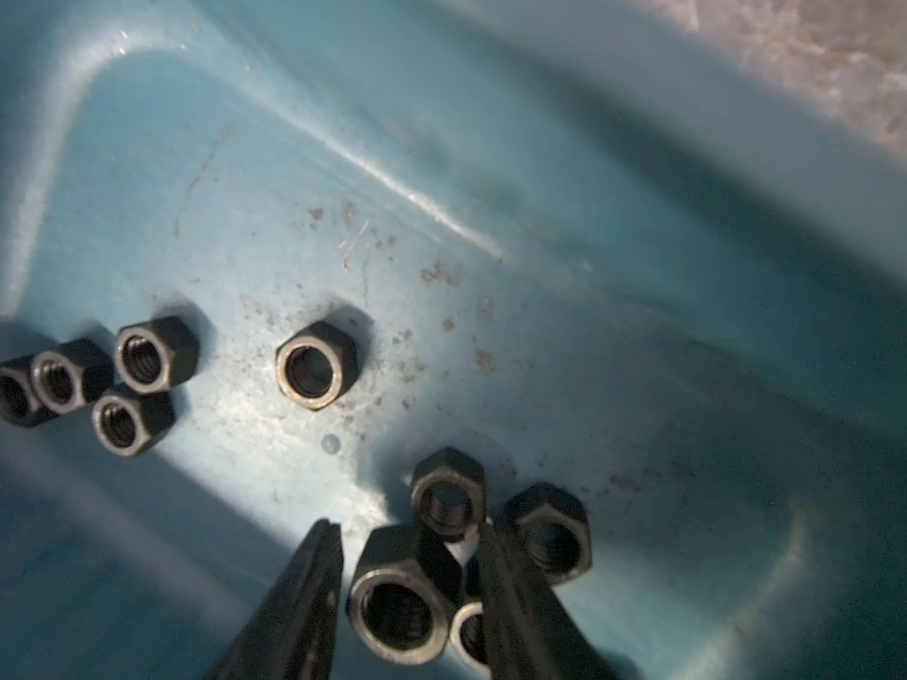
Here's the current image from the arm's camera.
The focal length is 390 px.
In the plane perpendicular to the gripper's axis, the tool must move to align with the box at [450, 183] by 9 mm right and 76 mm up.
In the gripper's frame, the nut at [398, 605]'s up/down displacement from the approach line is 12 mm down.
The box at [450, 183] lies ahead of the gripper tips, along the gripper axis, by 27 mm.
The left-right offset of the nut at [398, 605] with respect to the end effector is 2 mm left.
